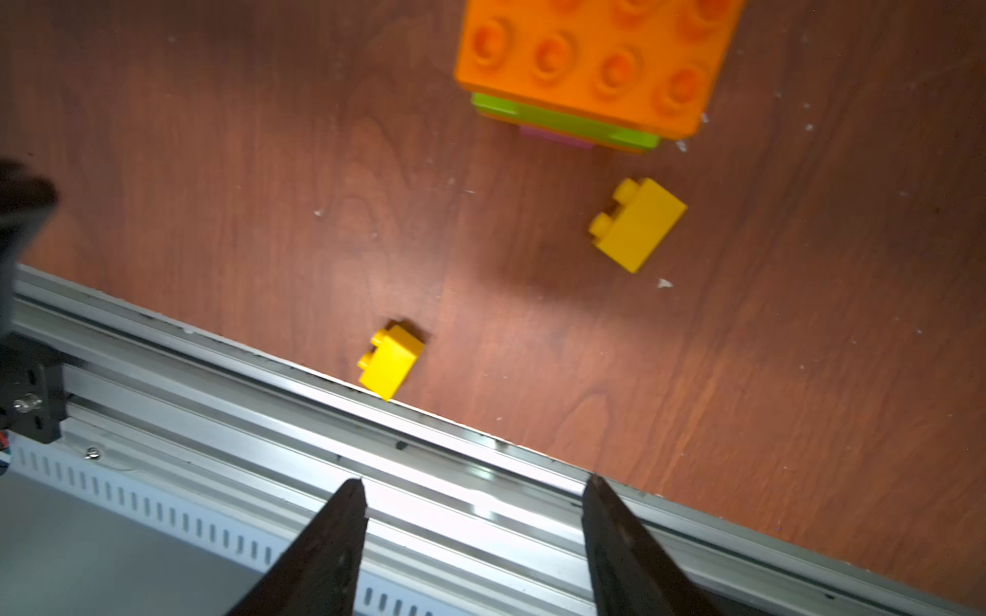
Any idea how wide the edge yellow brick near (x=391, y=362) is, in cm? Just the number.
2.2
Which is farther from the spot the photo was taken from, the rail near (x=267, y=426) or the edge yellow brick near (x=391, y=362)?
rail
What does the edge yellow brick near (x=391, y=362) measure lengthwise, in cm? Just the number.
3.6
